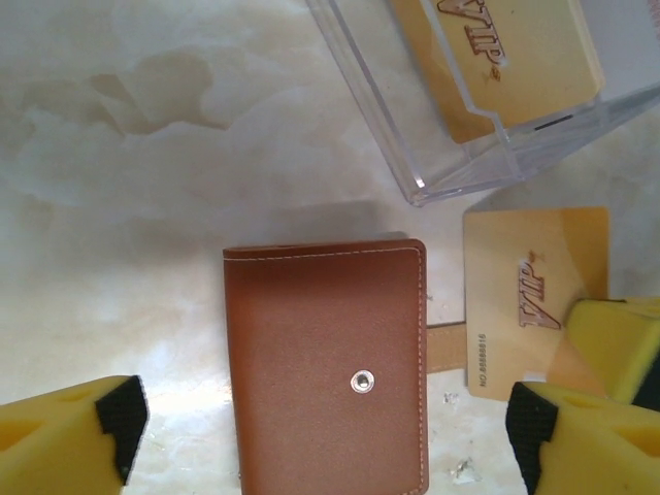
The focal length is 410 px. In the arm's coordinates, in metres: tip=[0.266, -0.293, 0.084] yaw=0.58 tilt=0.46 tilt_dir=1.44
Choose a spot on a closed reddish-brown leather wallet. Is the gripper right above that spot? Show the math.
Closed reddish-brown leather wallet: at (325, 361)
Where the gripper would land: (279, 331)
Offset right in the image ≈ 0.018 m
Offset up in the image ≈ -0.013 m
Image right, in the arm's axes = (cos(yaw), sin(yaw)) = (cos(0.58), sin(0.58)) = (0.836, 0.548)
Image up, in the arm's axes = (-sin(yaw), cos(yaw)) = (-0.548, 0.836)
Move = offset right × image right + offset up × image up = 0.018 × (0.836, 0.548) + (-0.013) × (-0.548, 0.836) = (0.022, -0.001) m
Target = tip + move = (0.266, -0.293) + (0.022, -0.001) = (0.288, -0.294) m
Distance to move = √(0.022² + (-0.001)²) = 0.022 m
Lined up (within 0.02 m)? 0.022 ≥ 0.02, so no
